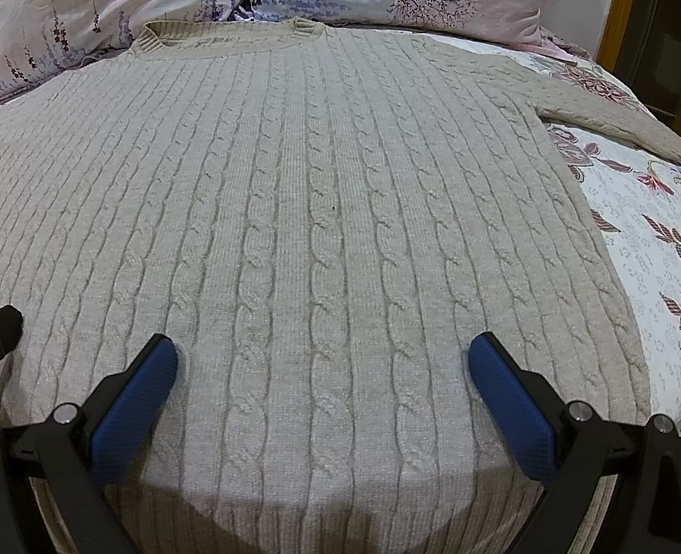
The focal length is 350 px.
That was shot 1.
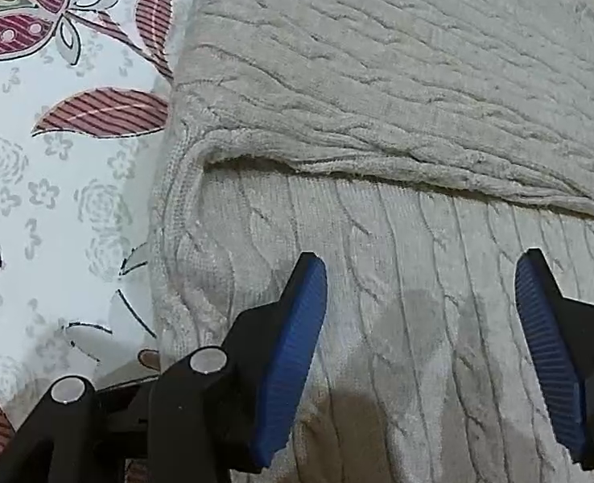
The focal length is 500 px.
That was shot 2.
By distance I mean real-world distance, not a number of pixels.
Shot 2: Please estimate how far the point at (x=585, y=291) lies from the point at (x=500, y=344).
About 0.051 m.
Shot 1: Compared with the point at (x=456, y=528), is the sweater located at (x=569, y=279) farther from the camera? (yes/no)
Yes.
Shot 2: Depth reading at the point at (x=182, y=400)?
About 0.077 m.
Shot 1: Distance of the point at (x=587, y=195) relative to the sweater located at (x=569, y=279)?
About 0.114 m.
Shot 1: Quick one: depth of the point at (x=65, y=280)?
About 0.113 m.
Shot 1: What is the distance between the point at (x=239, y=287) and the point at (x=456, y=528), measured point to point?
About 0.107 m.
